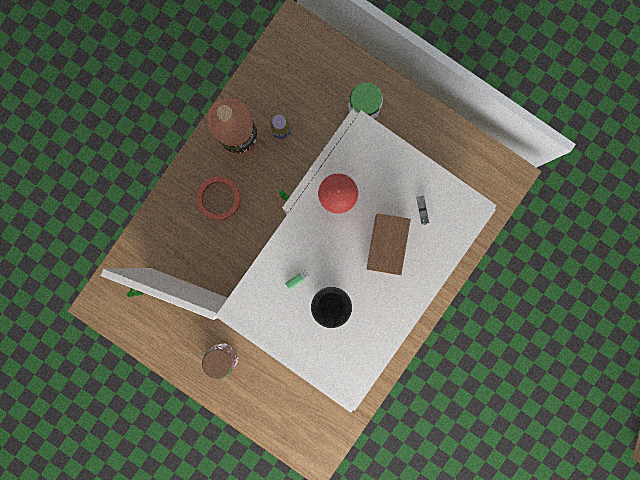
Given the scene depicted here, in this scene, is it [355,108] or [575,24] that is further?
[575,24]

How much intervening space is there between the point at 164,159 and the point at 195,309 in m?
1.46

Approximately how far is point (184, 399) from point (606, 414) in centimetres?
142.3

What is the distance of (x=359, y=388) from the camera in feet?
4.96

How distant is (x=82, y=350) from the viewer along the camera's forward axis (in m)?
2.86

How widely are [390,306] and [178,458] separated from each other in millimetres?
1589

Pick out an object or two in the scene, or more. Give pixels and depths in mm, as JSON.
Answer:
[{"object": "block", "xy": [388, 244], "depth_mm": 1458}]

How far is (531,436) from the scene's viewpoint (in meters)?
2.86

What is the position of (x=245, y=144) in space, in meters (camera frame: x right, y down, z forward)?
(-0.162, -0.207, 1.841)

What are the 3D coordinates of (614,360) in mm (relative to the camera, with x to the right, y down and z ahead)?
(994, 407, 2864)

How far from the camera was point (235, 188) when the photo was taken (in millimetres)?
1941

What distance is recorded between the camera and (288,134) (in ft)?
6.39

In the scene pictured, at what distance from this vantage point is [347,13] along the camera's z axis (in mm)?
1967

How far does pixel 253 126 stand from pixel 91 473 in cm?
158.4

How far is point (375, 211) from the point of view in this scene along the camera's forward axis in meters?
1.52

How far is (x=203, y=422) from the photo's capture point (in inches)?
112.46

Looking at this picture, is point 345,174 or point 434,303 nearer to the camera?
point 345,174

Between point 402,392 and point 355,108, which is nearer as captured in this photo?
point 355,108
